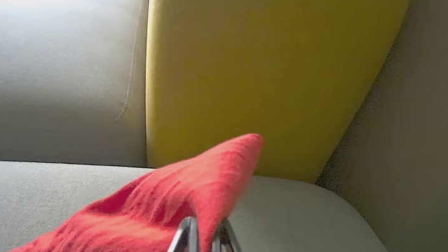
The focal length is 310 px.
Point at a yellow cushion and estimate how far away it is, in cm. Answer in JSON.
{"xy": [276, 18], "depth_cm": 35.3}
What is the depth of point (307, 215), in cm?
37.4
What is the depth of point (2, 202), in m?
0.317
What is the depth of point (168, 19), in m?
0.373
